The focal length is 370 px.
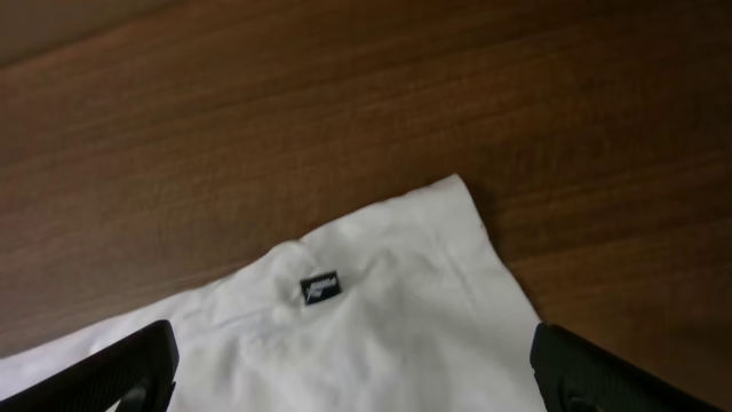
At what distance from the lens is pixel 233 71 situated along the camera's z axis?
0.231 meters

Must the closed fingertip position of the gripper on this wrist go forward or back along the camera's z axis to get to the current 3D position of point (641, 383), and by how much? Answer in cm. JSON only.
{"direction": "back", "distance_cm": 3.2}

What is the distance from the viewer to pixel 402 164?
185 millimetres

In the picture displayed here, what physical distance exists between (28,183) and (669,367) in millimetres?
341

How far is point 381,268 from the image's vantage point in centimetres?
16.6

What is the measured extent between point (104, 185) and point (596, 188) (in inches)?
10.23

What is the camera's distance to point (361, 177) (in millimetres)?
186

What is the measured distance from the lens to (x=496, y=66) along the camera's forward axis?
0.643 ft

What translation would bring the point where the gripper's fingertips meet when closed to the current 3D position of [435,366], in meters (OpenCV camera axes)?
(0.029, 0.030, 0.053)

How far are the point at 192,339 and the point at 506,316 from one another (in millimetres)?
139

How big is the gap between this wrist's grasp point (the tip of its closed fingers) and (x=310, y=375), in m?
0.073

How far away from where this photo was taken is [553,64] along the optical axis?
0.623ft

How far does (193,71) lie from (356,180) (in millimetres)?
139

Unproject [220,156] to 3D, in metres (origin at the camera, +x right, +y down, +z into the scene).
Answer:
(-0.080, -0.027, 0.208)

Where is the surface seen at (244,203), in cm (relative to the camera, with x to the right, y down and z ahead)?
(-6.2, -0.1, 19.3)

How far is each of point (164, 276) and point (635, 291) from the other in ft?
0.692

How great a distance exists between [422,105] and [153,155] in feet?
0.518

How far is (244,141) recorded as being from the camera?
209 millimetres

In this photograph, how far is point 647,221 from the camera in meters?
0.153

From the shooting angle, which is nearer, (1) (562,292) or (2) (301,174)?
(1) (562,292)

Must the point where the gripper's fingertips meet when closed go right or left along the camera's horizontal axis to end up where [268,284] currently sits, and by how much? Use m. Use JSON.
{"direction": "left", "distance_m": 0.044}

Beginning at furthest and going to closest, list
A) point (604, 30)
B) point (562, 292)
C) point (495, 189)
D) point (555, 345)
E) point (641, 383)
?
point (604, 30) → point (495, 189) → point (562, 292) → point (555, 345) → point (641, 383)

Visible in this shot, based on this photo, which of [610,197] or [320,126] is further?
[320,126]

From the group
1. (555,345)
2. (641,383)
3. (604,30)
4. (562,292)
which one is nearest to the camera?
(641,383)

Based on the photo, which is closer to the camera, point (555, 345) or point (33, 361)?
point (555, 345)

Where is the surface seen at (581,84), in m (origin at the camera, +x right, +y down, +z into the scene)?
(0.109, -0.060, 0.183)

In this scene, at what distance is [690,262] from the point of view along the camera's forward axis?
0.473 ft
